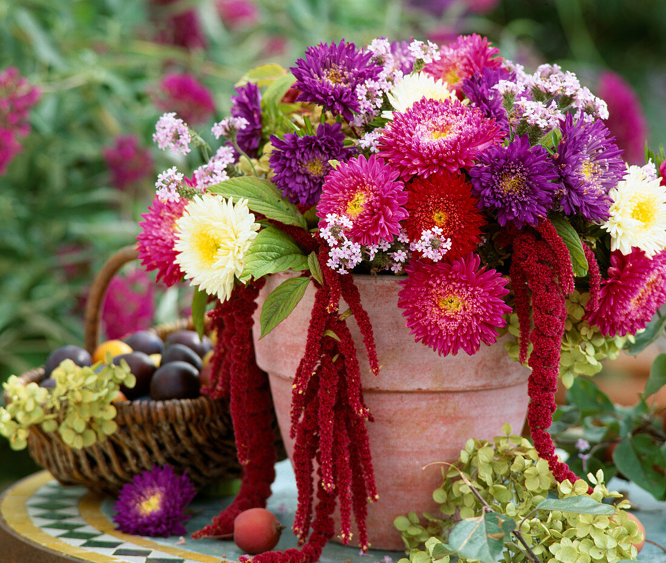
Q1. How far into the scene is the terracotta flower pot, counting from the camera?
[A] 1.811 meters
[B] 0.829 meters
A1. B

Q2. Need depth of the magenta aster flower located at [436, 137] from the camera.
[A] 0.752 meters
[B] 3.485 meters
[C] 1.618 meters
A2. A

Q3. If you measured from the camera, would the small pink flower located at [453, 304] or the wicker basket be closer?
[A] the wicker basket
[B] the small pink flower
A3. B

